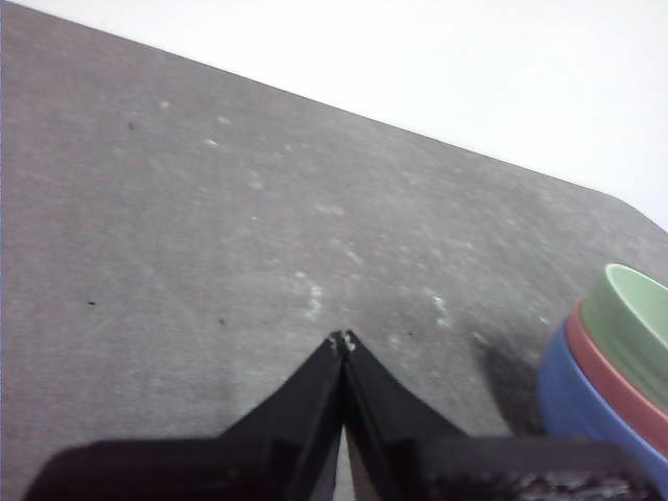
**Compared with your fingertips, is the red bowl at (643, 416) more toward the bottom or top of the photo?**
bottom

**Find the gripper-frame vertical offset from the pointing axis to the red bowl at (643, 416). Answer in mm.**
down 95 mm

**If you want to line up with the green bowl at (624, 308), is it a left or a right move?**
right

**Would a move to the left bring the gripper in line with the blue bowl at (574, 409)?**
no

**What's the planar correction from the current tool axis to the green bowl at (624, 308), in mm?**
right 155 mm and down 49 mm

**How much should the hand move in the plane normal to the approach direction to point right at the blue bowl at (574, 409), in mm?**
right 136 mm and down 113 mm

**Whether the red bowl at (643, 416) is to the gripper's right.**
yes

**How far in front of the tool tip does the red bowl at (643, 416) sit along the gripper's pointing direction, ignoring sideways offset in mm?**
85 mm

